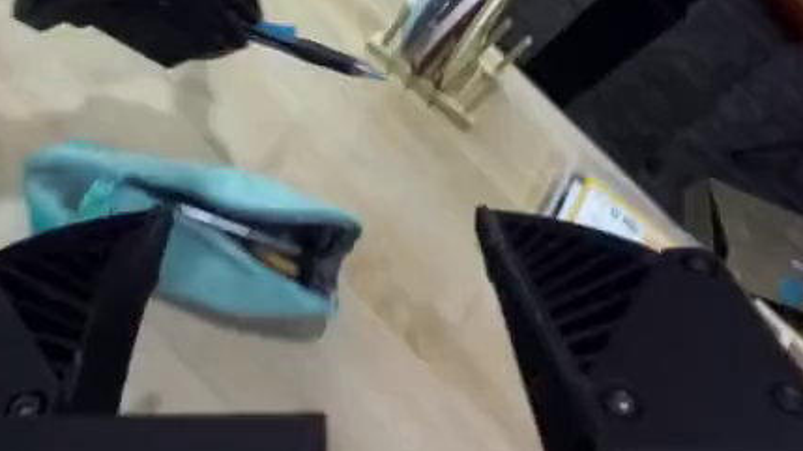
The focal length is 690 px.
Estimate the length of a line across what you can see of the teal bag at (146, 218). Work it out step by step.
Actual span ≈ 22.4 cm
Opposite edges: (25, 179), (335, 279)
Span in pixels = √((335 − 25)² + (279 − 179)²) = 326 px
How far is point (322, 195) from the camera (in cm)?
57.4
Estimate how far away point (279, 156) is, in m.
0.575
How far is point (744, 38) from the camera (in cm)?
247.0
